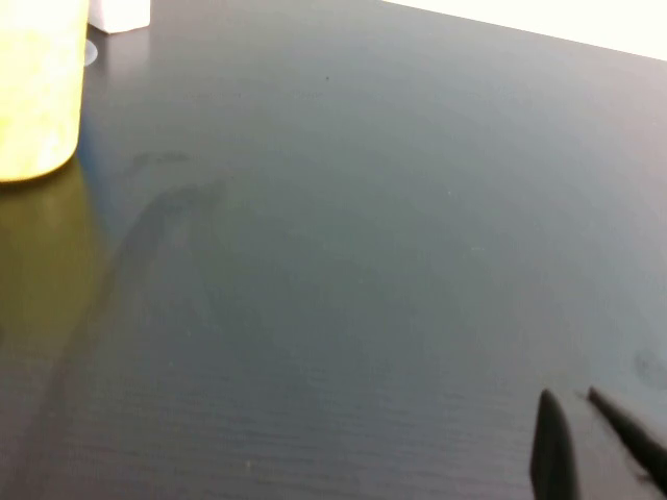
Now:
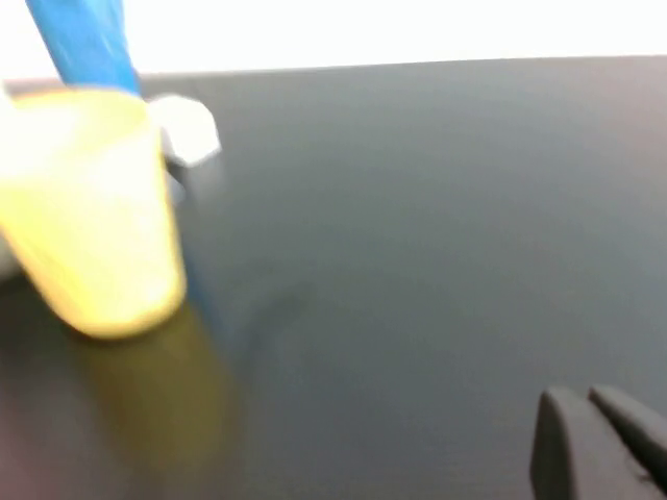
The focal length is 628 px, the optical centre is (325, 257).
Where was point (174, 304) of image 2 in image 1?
[60, 165]
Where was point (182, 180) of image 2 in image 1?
[97, 44]
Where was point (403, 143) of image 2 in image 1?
[345, 78]
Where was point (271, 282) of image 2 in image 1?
[176, 172]
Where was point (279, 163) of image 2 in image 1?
[212, 59]
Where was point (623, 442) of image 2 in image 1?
on the gripper
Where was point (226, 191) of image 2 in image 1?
[147, 69]
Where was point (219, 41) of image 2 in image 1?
out of view
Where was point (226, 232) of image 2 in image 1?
[137, 110]
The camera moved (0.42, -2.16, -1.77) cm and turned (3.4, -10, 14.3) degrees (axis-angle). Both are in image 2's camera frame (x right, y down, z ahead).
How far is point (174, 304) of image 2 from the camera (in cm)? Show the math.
In image 1: (60, 165)
Lens distortion: small
Corrected for the turn = (60, 165) rotated by (-3.4, 10, -14.3) degrees = (172, 258)
Shift in y = 258 - 304 = -46 px
Pixels from centre = 258 - 257 = 1 px
Depth = (focal length * move down - pixels from centre * move ahead) / shift = (628 * (-2.16) - 1 * (-1.77)) / (-46) = (-1356.48 - (-1.77)) / (-46) = -1354.71 / (-46) = 29.5 cm
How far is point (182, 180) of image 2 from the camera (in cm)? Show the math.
In image 1: (97, 44)
Lens distortion: small
Corrected for the turn = (97, 44) rotated by (-3.4, 10, -14.3) degrees = (179, 139)
Shift in y = 139 - 180 = -41 px
Pixels from centre = 139 - 257 = -118 px
Depth = (focal length * move down - pixels from centre * move ahead) / shift = (628 * (-2.16) - (-118) * (-1.77)) / (-41) = (-1356.48 - 208.86) / (-41) = -1565.34 / (-41) = 38.2 cm
